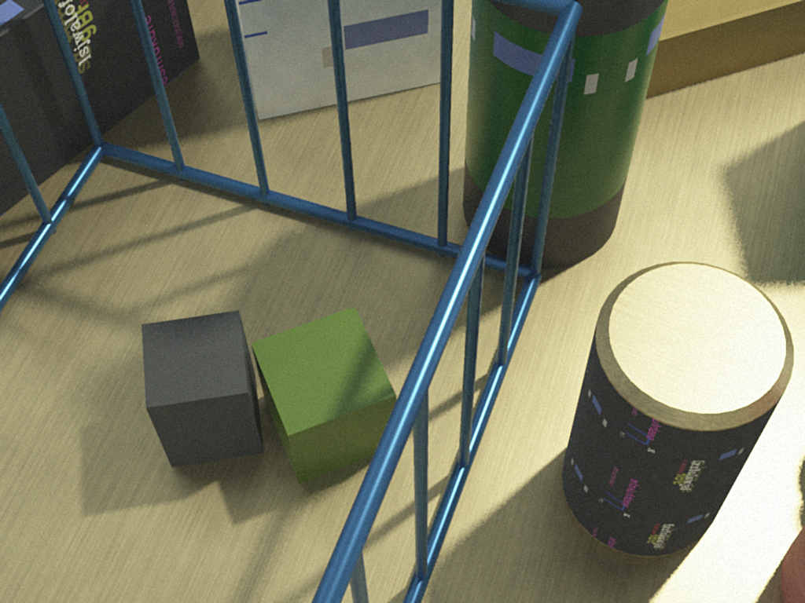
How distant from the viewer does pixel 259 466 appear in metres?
0.496

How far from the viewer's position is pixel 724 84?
0.612 meters

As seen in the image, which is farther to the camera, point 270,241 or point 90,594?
point 270,241

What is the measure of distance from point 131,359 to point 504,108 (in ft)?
0.664

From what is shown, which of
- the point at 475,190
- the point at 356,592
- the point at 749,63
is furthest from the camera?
the point at 749,63

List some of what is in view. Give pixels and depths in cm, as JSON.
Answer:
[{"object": "block", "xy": [201, 389], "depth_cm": 45.5}]

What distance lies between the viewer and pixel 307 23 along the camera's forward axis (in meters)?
0.556

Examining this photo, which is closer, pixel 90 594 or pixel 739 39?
pixel 90 594

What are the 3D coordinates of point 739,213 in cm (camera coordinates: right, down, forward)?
(16.4, -4.3, 56.6)

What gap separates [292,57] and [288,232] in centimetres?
8.7

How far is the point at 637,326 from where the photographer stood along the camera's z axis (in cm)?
38.9

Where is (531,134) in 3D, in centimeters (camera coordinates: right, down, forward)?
(4.2, -5.4, 37.3)

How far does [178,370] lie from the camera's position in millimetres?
459

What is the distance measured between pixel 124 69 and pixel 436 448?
0.252m

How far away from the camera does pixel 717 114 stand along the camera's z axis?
0.600m

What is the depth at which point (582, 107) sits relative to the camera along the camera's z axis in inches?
17.94

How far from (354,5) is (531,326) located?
175 millimetres

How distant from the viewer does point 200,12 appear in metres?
0.647
